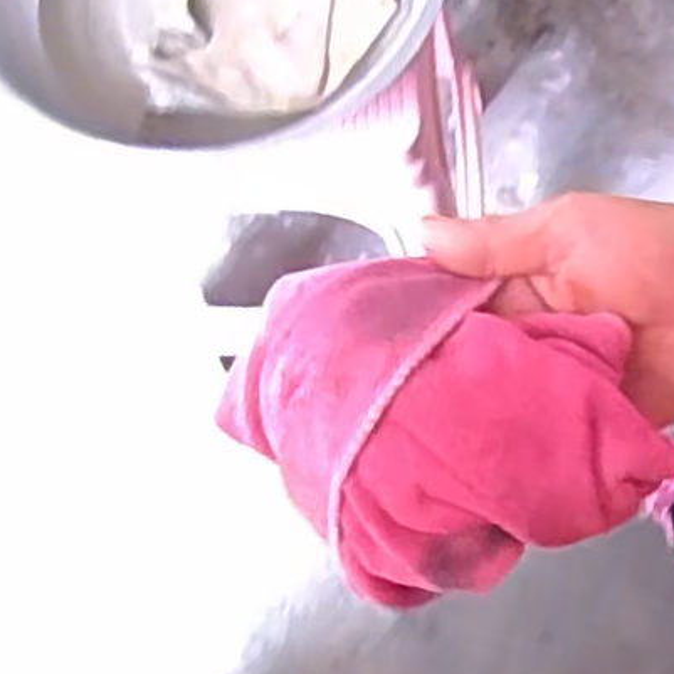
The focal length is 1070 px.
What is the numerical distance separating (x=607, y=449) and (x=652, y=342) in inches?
1.83

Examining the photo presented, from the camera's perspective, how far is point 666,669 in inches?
44.51

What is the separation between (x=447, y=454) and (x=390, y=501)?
24mm

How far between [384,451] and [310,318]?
48 mm

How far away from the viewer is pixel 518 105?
1.256 metres

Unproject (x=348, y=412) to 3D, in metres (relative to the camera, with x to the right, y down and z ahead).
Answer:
(0.004, 0.023, 0.334)

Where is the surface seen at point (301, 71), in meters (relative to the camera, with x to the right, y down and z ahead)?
(-0.026, -0.202, 0.811)

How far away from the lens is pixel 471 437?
0.324 m

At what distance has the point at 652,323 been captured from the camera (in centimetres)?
34.1

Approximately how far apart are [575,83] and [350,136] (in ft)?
1.768

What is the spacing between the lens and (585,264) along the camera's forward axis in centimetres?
33.8

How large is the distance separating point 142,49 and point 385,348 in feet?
1.875

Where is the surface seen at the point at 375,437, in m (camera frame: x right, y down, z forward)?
(0.012, 0.030, 0.328)

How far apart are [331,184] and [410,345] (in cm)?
53.2

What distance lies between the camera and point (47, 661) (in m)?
1.159

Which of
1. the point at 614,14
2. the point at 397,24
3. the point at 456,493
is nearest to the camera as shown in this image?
the point at 456,493

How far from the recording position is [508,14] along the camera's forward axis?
51.91 inches

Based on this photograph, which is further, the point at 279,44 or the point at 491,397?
the point at 279,44

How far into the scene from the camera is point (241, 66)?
0.807 metres

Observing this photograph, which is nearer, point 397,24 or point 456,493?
point 456,493

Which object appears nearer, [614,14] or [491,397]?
[491,397]

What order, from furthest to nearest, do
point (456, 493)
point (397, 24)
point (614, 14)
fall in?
point (614, 14)
point (397, 24)
point (456, 493)

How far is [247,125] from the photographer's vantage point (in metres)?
0.797
